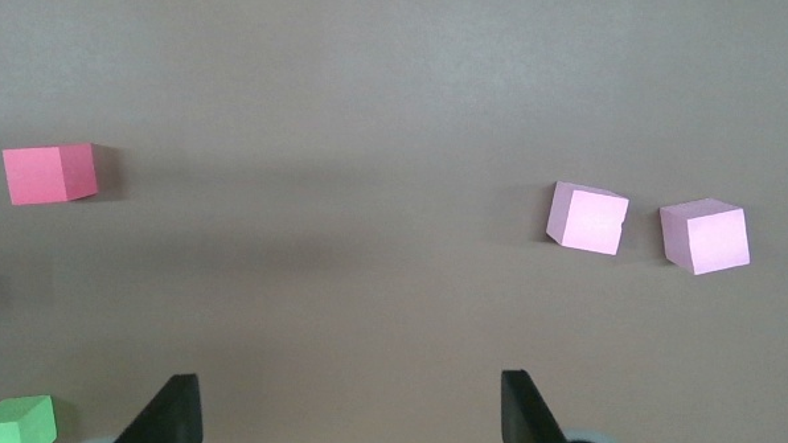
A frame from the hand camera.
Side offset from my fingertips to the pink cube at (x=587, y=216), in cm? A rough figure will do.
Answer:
23 centimetres right
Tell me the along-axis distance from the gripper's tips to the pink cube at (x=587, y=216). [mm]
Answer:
about 371 millimetres
